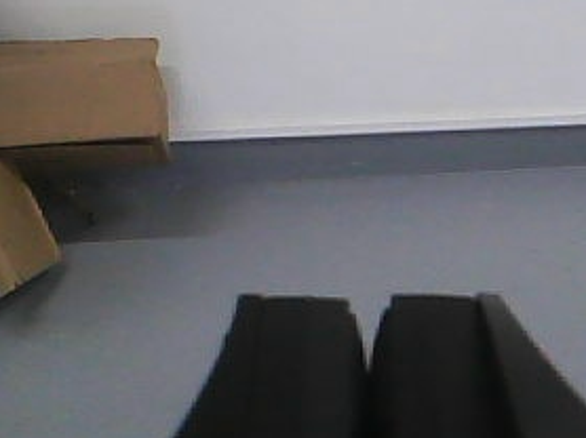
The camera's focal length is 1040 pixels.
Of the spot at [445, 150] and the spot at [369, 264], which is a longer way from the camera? The spot at [445, 150]
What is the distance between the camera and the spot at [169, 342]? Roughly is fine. 1.7m
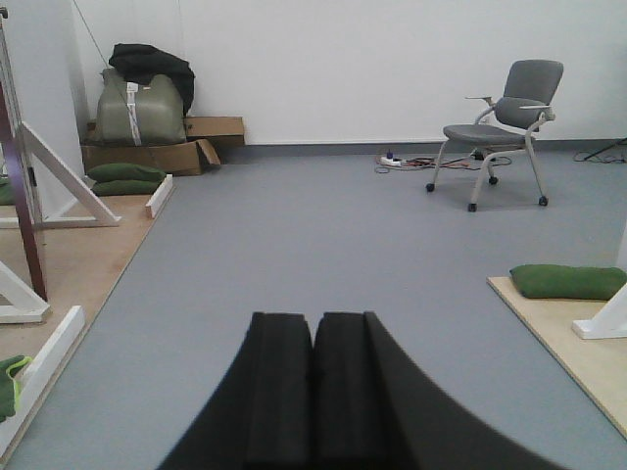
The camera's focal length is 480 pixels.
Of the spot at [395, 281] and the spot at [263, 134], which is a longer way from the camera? The spot at [263, 134]
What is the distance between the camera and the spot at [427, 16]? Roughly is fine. 3.8m
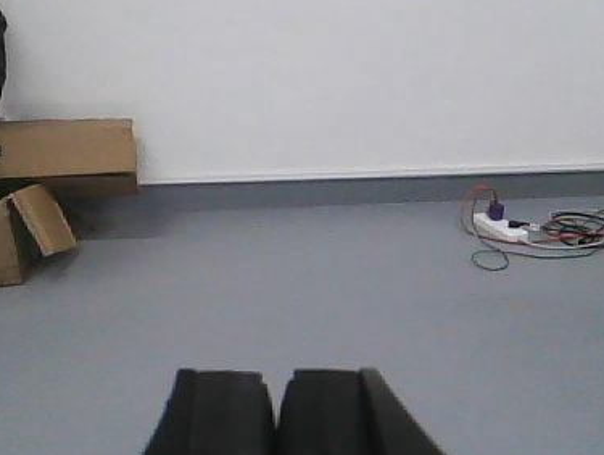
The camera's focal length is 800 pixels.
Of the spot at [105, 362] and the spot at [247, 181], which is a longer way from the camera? The spot at [247, 181]
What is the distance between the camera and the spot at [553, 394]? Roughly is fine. 1.8m
